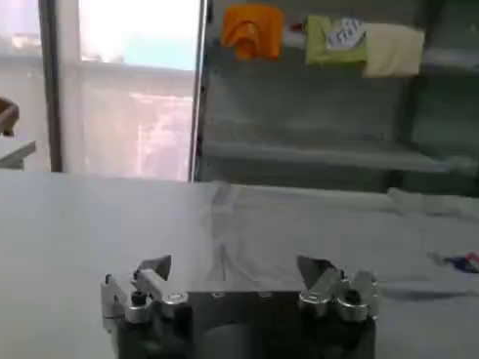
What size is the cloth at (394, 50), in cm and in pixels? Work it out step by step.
Real span ≈ 15.2 cm
Edges: (394, 24), (394, 75)
Span in the image = 75 - 24 = 51 px
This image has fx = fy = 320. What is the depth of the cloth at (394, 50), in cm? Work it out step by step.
Distance = focal length * real span / span in the image = 320 * 15.2 / 51 = 95.4 cm
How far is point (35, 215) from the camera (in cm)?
37.2
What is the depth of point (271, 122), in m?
1.417
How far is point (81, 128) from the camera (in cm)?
160.9
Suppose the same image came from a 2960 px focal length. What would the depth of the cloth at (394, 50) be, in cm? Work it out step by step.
Distance = focal length * real span / span in the image = 2960 * 15.2 / 51 = 882.2 cm
